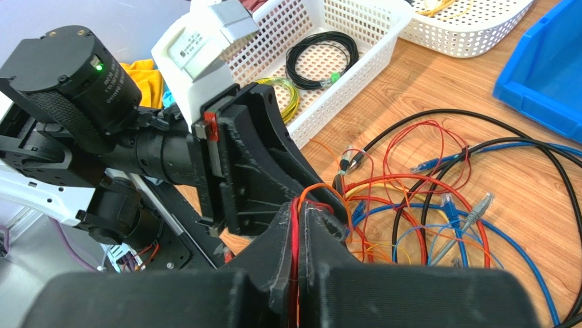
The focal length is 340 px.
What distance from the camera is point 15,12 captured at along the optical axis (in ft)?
1.869

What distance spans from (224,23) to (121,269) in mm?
534

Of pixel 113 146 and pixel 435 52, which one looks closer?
pixel 113 146

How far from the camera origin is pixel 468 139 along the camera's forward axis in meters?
0.488

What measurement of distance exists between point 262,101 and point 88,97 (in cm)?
10.9

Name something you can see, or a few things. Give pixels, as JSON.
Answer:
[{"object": "orange cable", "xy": [322, 186]}]

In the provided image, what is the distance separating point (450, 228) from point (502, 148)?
14.0cm

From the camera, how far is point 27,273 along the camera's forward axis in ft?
2.106

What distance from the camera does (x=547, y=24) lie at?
415 mm

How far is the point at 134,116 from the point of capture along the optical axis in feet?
0.806

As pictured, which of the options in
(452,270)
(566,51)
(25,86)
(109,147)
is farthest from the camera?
(566,51)

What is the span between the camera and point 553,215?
0.406 m

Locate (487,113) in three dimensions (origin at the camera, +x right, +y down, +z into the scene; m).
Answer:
(0.298, -0.076, 0.499)

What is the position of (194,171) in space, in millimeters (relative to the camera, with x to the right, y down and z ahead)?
(-65, 5, 228)

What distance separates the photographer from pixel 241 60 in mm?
650

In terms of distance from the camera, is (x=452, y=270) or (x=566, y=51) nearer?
(x=452, y=270)

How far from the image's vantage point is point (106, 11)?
0.647 meters

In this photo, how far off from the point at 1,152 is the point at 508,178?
0.557 m
